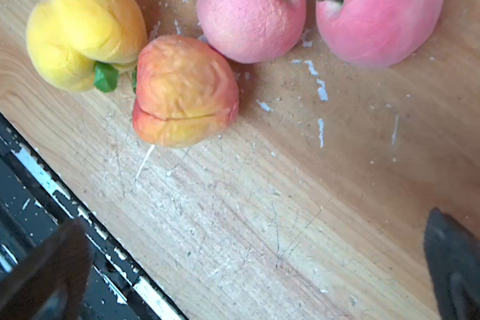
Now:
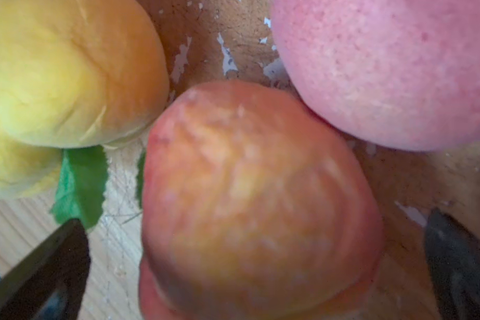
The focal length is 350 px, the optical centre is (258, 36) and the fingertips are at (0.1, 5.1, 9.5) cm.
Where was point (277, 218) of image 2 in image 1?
[190, 74]
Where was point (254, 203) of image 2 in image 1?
[181, 68]
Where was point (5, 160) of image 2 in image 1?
[75, 61]
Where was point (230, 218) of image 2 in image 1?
[172, 72]
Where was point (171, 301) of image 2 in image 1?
[147, 109]
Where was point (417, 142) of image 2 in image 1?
[245, 52]
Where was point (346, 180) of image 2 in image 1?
[221, 71]
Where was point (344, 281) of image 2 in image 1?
[217, 107]
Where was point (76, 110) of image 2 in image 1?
[108, 40]
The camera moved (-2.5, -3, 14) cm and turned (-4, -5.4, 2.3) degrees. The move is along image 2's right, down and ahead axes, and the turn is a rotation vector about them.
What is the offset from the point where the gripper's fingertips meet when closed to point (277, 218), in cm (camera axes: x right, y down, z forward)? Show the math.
In image 1: (190, 74)
Lens distortion: small
With the camera's turn undone = (190, 74) rotated by (4, 5.4, -2.3) degrees = (225, 51)
Disparity in y = 51 - 218 = -167 px
Pixels from centre = 51 - 36 = 15 px
Depth = (focal length * move down - pixels from centre * move ahead) / disparity = (350 * (-3) - 15 * 14) / (-167) = (-1050 - 210) / (-167) = -1260 / (-167) = 7.5 cm
Right of the camera ~ 0.4 cm
Down from the camera ~ 3.6 cm
Offset = (right, down, depth) - fingertips = (0.4, 3.6, 7.5) - (0.1, 5.1, 9.5) = (0.3, -1.5, -2.0) cm
Would the fingertips close on that exact spot? no
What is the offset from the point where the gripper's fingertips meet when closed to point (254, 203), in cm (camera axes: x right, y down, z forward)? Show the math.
In image 1: (181, 68)
Lens distortion: small
With the camera's turn undone = (181, 68) rotated by (4, 5.4, -2.3) degrees = (216, 46)
Disparity in y = 46 - 203 = -157 px
Pixels from centre = 46 - 36 = 10 px
Depth = (focal length * move down - pixels from centre * move ahead) / disparity = (350 * (-3) - 10 * 14) / (-157) = (-1050 - 140) / (-157) = -1190 / (-157) = 7.6 cm
Right of the camera ~ -0.1 cm
Down from the camera ~ 3.4 cm
Offset = (right, down, depth) - fingertips = (-0.1, 3.4, 7.6) - (0.1, 5.1, 9.5) = (-0.2, -1.7, -1.9) cm
Would the fingertips close on that exact spot? no
